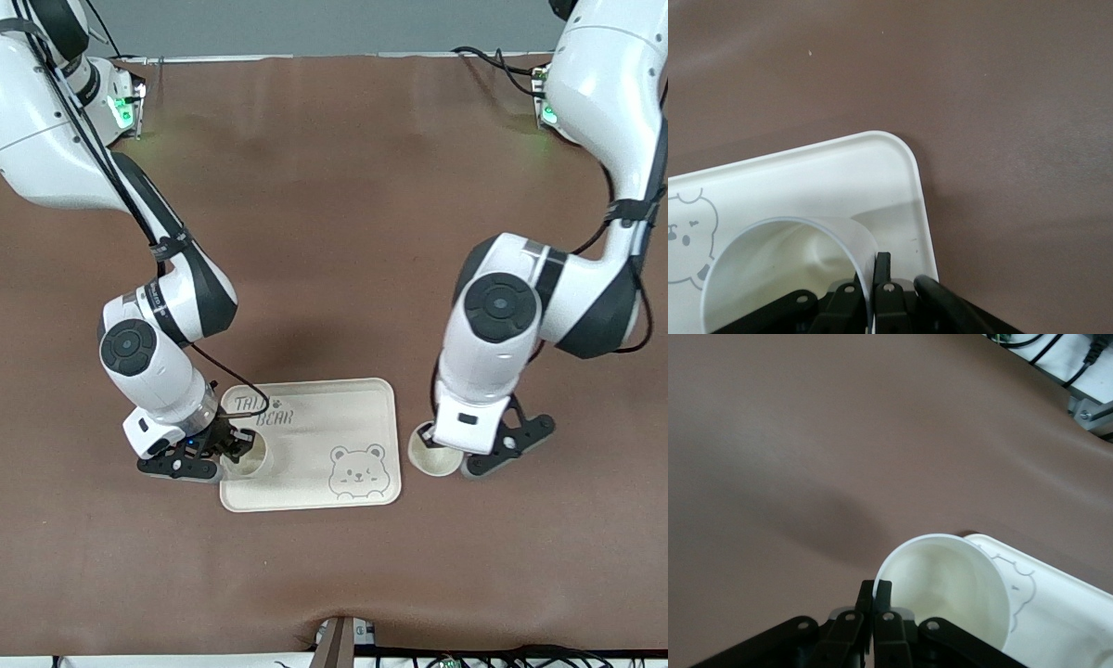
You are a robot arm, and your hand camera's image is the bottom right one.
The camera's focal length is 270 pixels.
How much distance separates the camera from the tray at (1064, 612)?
About 13.1 in from the camera.

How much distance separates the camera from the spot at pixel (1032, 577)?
About 13.0 in from the camera.

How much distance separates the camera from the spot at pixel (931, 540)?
About 6.8 in from the camera.

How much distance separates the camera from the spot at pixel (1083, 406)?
About 13.2 in from the camera.

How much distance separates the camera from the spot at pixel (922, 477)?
About 13.1 in from the camera.

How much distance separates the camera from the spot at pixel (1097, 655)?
About 13.1 in from the camera.

